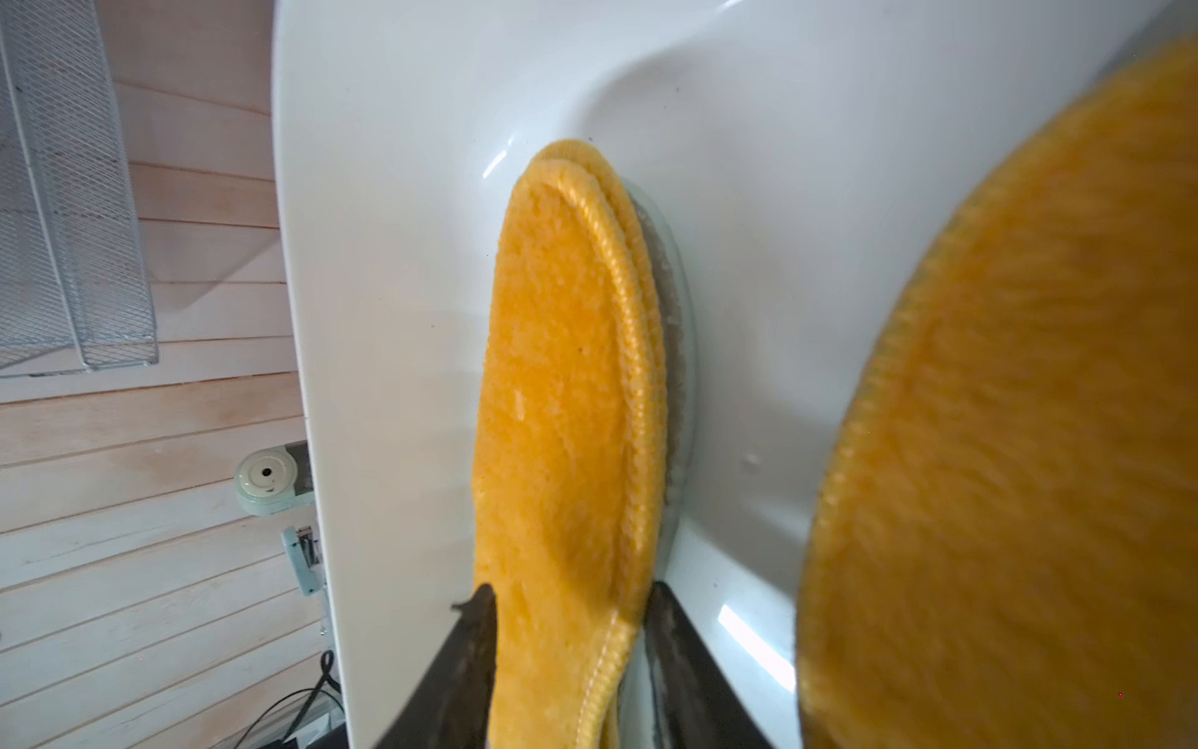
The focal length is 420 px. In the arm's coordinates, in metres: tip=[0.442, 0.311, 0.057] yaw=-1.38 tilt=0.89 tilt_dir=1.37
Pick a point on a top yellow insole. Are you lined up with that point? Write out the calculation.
Top yellow insole: pixel (557, 388)
Spot straight below the gripper: (578, 607)
Offset right in the image ≈ -0.014 m
Offset up in the image ≈ 0.044 m
Image right, in the arm's axes = (cos(yaw), sin(yaw)) = (cos(-1.38), sin(-1.38)) = (0.190, -0.982)
Image up, in the arm's axes = (-sin(yaw), cos(yaw)) = (0.982, 0.190)
Move = offset right * image right + offset up * image up = -0.014 * (0.190, -0.982) + 0.044 * (0.982, 0.190) = (0.041, 0.022) m
Target = tip + move = (0.442, 0.311) + (0.041, 0.022) = (0.483, 0.333) m
Distance to move = sqrt(0.041^2 + 0.022^2) = 0.047 m
Lined up (within 0.02 m)? 0.047 >= 0.02, so no
